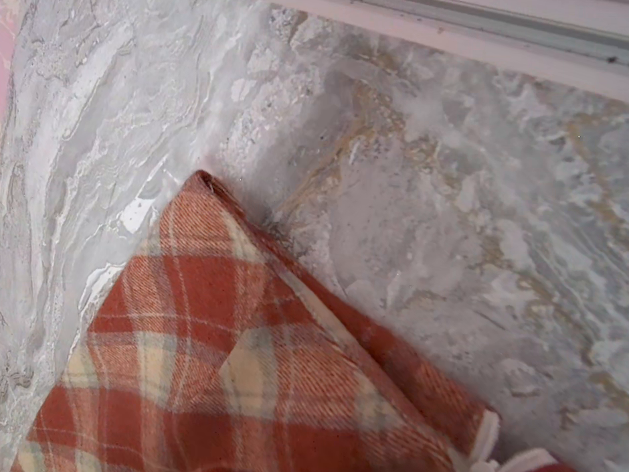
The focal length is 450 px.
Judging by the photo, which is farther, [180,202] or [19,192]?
[19,192]

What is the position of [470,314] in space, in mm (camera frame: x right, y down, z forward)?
(57, 29, 195)

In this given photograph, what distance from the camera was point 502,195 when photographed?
0.192m

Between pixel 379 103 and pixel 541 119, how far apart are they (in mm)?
59

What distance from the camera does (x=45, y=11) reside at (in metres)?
0.367

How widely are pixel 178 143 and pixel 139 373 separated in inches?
5.77

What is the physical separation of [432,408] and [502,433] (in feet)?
0.077

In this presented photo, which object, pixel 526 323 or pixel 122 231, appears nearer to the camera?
pixel 526 323

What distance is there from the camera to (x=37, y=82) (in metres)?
0.372

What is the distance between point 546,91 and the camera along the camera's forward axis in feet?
0.621

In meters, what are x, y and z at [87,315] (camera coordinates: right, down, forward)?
(-0.181, 0.059, 0.328)

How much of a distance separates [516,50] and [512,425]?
0.423ft

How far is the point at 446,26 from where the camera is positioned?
213 millimetres

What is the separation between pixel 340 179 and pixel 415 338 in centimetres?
7.3

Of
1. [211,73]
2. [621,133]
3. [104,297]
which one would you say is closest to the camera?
[621,133]

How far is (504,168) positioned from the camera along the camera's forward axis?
0.193 meters

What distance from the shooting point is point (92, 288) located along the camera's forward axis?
325mm

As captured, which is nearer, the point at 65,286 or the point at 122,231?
the point at 122,231

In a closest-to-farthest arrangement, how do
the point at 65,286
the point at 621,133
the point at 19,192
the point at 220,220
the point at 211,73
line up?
the point at 621,133 → the point at 220,220 → the point at 211,73 → the point at 65,286 → the point at 19,192

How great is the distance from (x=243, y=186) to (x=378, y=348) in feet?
0.350

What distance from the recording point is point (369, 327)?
0.695 feet

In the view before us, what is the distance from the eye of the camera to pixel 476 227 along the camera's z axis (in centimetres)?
19.5

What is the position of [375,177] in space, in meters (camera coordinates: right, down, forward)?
(0.024, -0.023, 0.216)
